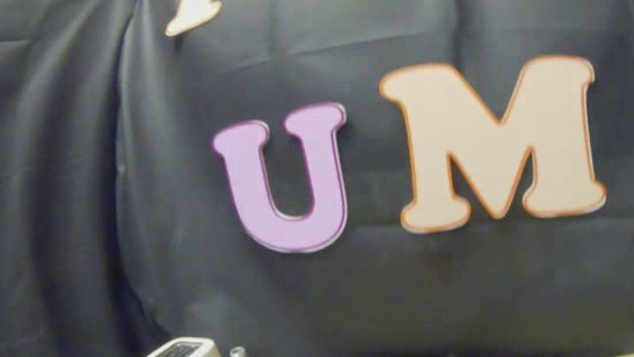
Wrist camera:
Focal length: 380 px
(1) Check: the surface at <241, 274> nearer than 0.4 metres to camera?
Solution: No
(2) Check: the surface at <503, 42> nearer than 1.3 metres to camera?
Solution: Yes
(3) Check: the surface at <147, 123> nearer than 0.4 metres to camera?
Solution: No
